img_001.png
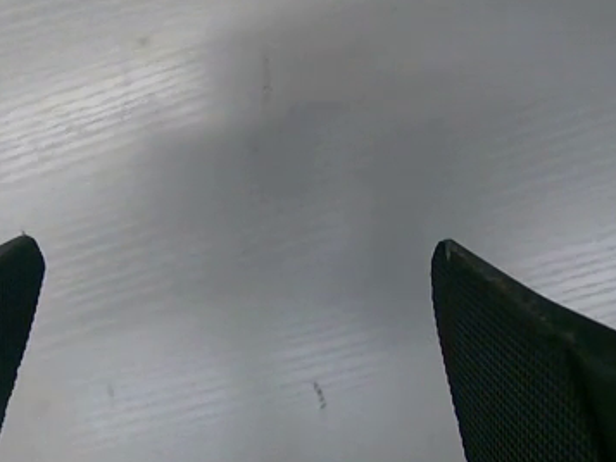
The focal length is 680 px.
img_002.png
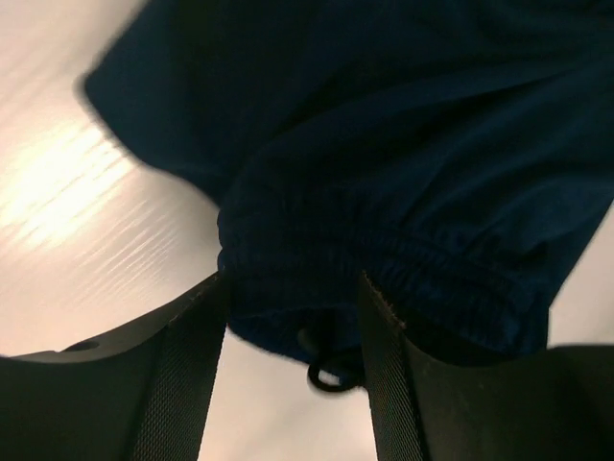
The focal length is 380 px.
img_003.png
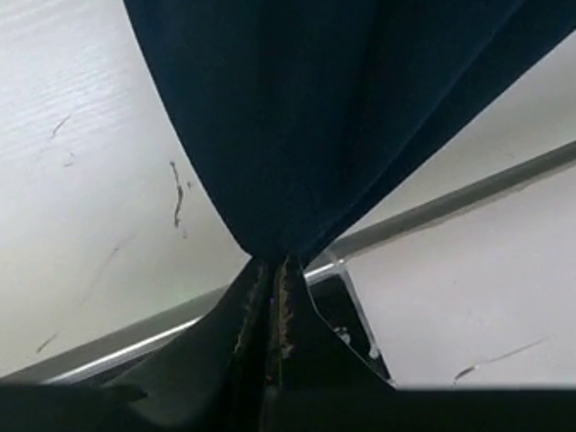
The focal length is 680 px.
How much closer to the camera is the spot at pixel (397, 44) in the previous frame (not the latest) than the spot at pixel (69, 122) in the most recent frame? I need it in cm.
16.0 centimeters
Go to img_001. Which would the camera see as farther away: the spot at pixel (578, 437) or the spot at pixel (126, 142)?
the spot at pixel (126, 142)
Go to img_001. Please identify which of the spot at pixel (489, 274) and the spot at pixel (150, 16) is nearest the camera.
the spot at pixel (489, 274)
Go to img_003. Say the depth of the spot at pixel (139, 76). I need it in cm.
30.4 centimeters
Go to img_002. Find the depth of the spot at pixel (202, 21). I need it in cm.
13.1 centimeters
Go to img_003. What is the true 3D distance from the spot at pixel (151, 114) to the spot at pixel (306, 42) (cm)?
10.2 centimeters
